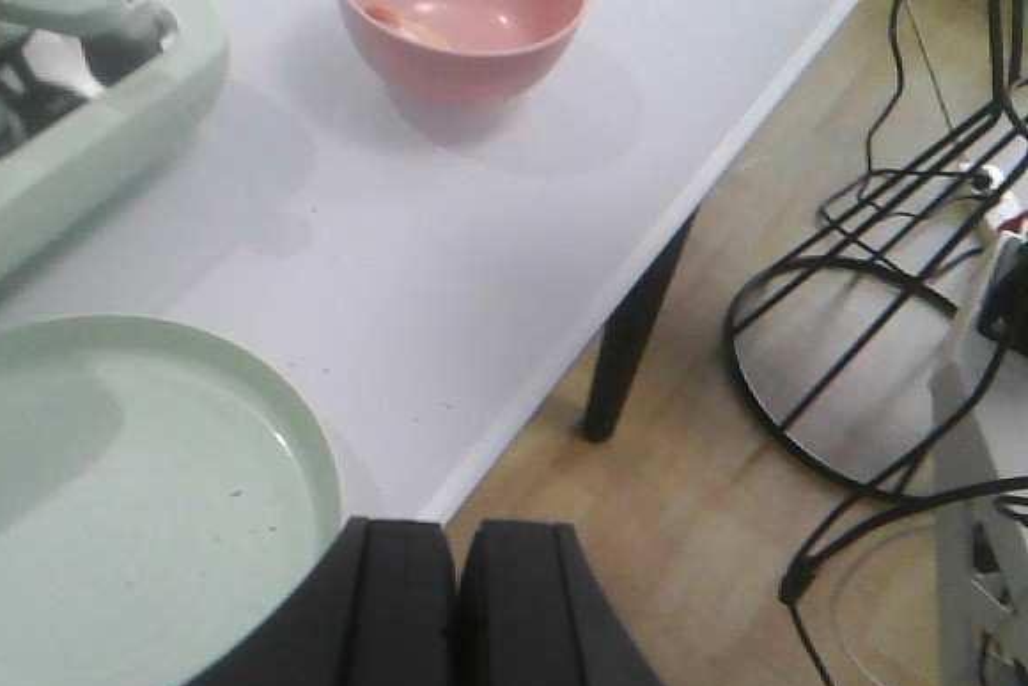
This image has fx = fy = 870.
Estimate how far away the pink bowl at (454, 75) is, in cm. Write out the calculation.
Real span ~ 10.0 cm
Edge pixels: (362, 53), (560, 53)
Span in pixels = 560 - 362 = 198 px
Distance = focal length * real span / span in pixels = 870 * 10.0 / 198 = 43.9 cm
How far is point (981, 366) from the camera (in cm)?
48.2
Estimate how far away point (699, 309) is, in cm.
158.0
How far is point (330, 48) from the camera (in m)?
0.50
